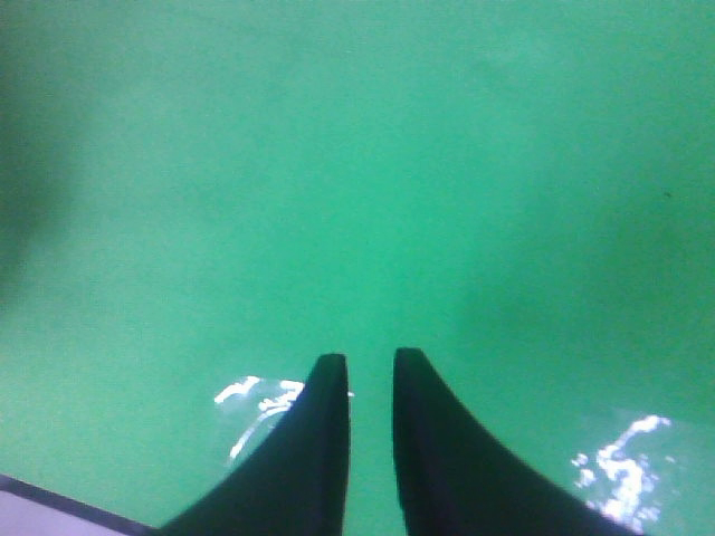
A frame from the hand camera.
Q: Estimate depth: the surface at x=585, y=431.
A: 20.6 centimeters B: 181.5 centimeters C: 87.8 centimeters D: 42.5 centimeters
A: A: 20.6 centimeters
Q: How far back from the lens is the surface at x=344, y=350?
A: 121.9 centimeters B: 69.0 centimeters C: 22.2 centimeters D: 39.1 centimeters
A: C: 22.2 centimeters
Q: How far apart are the surface at x=665, y=241 and the surface at x=344, y=350 in real space, point to point?
A: 12.3 centimeters B: 7.9 centimeters
A: A: 12.3 centimeters
Q: The surface at x=255, y=457 and the surface at x=129, y=459: distance?
A: 19.8 centimeters B: 3.2 centimeters C: 10.8 centimeters D: 5.9 centimeters
A: A: 19.8 centimeters
